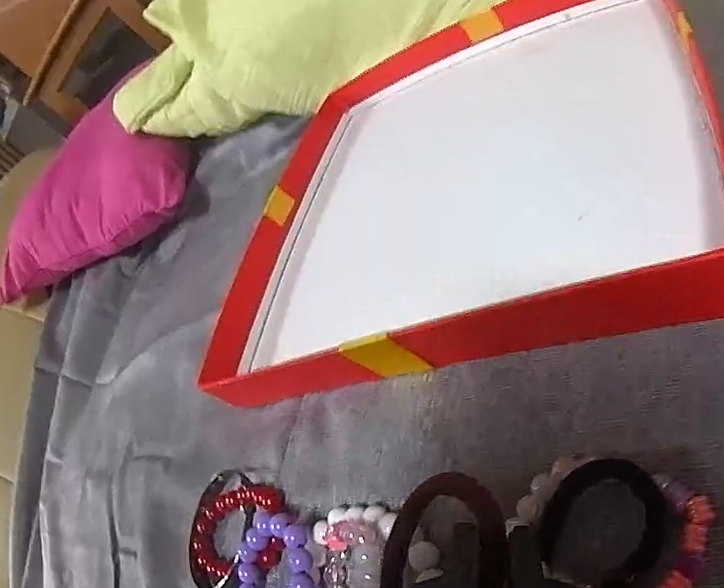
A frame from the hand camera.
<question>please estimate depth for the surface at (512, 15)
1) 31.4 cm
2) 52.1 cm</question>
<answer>1) 31.4 cm</answer>
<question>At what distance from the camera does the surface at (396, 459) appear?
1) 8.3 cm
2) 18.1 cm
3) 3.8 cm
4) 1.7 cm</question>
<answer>2) 18.1 cm</answer>
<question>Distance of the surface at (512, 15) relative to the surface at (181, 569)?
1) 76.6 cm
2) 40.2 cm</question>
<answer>2) 40.2 cm</answer>
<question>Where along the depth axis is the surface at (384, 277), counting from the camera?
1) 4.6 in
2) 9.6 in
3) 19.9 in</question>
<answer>2) 9.6 in</answer>
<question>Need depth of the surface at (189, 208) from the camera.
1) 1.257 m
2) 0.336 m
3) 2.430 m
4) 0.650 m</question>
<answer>4) 0.650 m</answer>
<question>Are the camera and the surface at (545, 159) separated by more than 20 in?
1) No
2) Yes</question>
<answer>1) No</answer>
